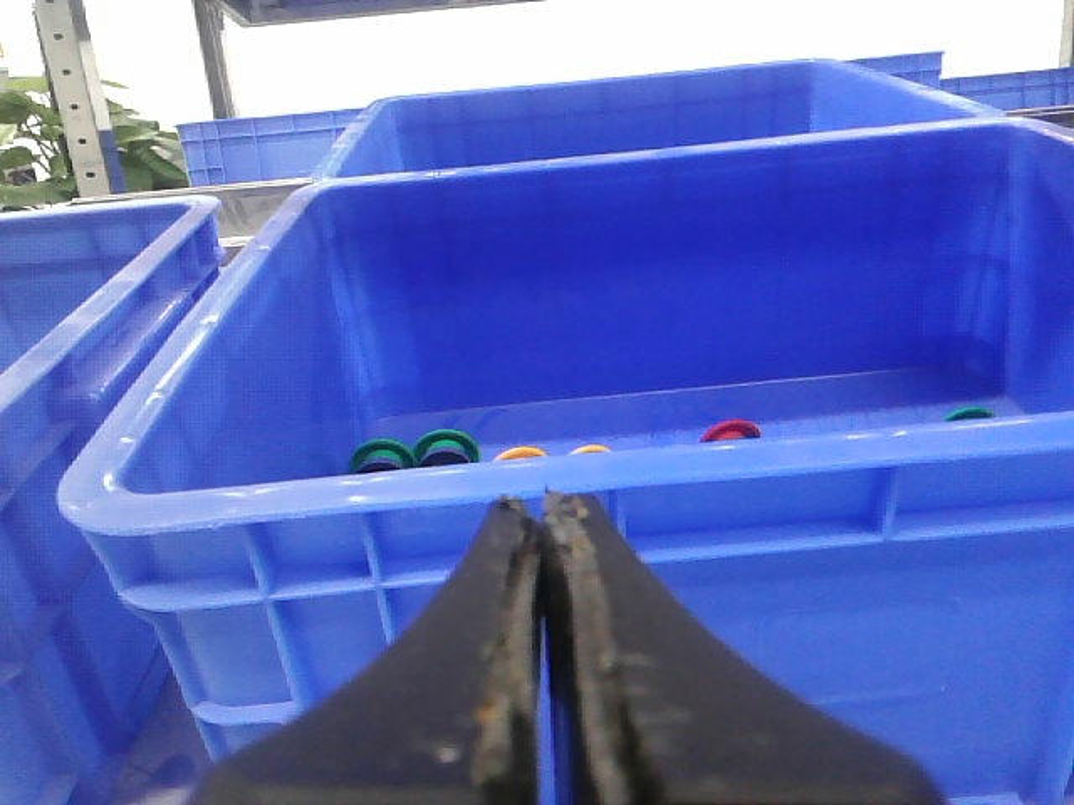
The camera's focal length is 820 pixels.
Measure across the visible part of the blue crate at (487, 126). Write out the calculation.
Real size ≈ 43.1 cm
Edges: (338, 141), (925, 87)
Size in the image = √((925 − 338)² + (141 − 87)²) = 589 px
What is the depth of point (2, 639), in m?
0.262
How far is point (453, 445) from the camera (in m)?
0.453
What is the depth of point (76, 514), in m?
0.203
